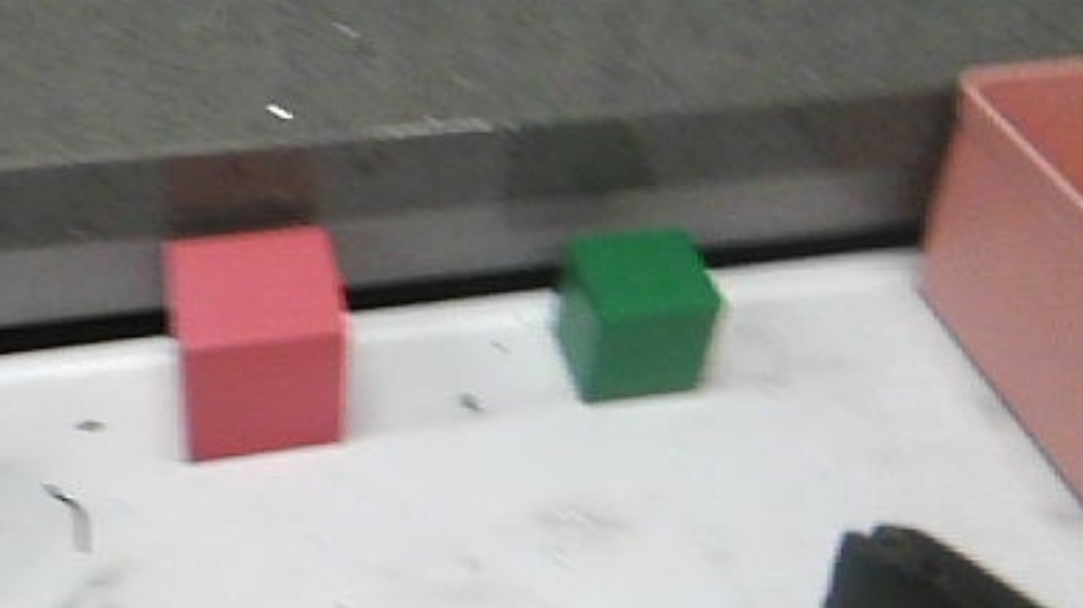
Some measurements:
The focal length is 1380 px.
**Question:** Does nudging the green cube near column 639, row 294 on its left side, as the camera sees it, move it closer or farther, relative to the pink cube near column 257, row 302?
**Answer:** farther

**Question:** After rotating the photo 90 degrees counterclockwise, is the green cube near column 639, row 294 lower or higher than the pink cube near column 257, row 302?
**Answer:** higher

